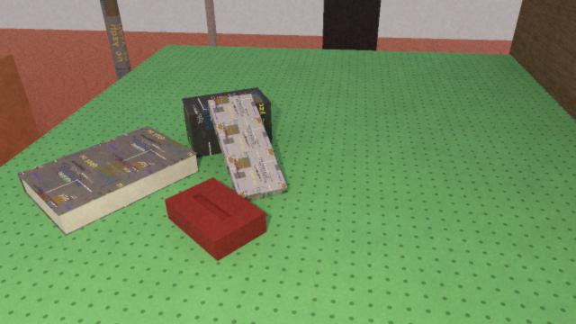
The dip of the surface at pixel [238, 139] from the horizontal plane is 27°.
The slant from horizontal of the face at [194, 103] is 0°.
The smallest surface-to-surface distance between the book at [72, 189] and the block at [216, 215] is 64 mm.
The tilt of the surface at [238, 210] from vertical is 90°.
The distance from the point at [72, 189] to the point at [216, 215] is 206 mm.
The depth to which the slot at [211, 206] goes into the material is 6 mm.
